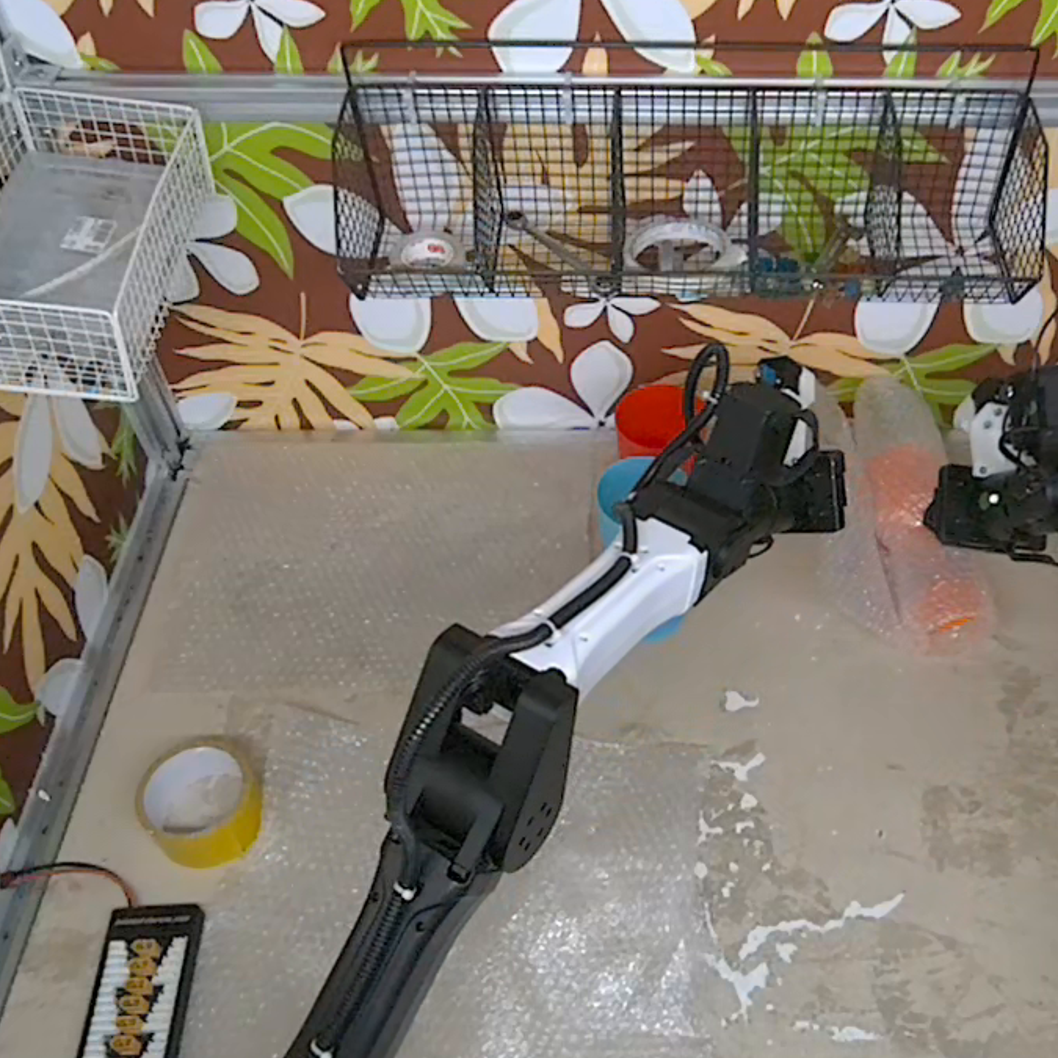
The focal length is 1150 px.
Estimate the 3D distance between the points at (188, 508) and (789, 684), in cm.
63.8
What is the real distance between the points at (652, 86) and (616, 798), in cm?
58.3
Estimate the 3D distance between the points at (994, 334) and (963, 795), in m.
0.48
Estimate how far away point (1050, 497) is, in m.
0.81
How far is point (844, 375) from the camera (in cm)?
120.5
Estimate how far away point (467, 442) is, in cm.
125.3
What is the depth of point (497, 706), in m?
0.70
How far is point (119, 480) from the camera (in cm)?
119.4
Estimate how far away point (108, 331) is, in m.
0.78
